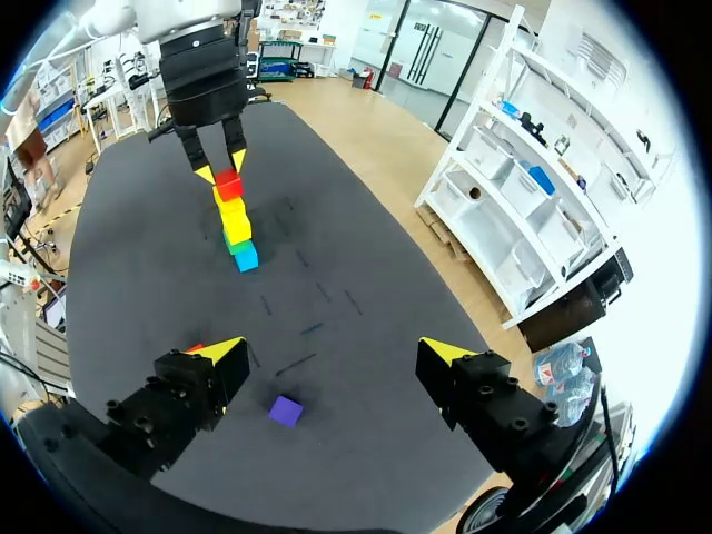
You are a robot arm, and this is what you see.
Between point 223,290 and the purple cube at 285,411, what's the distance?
7.3 in

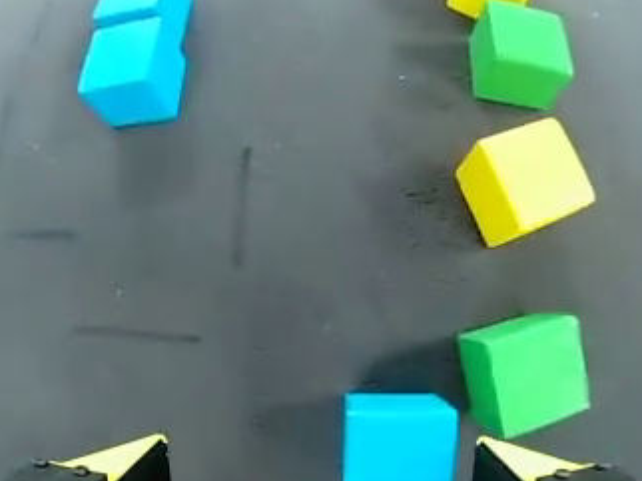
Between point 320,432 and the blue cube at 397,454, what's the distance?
1.4 in

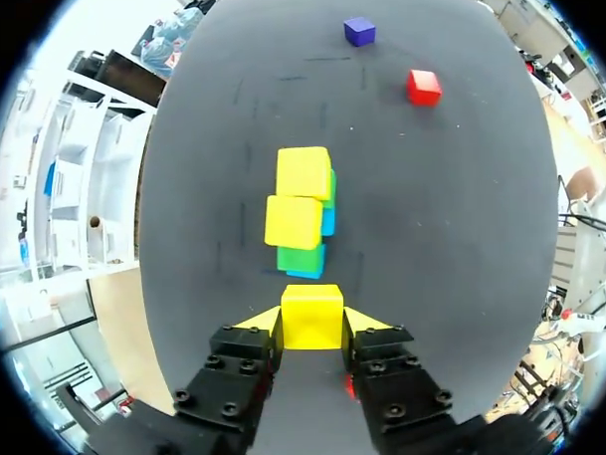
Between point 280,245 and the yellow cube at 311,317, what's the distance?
1.9 in

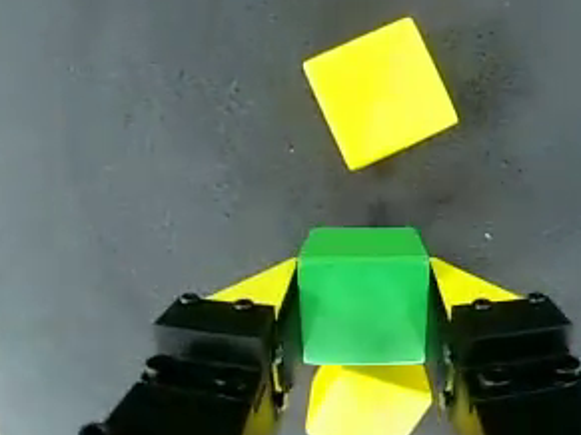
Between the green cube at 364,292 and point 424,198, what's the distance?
1.8 in

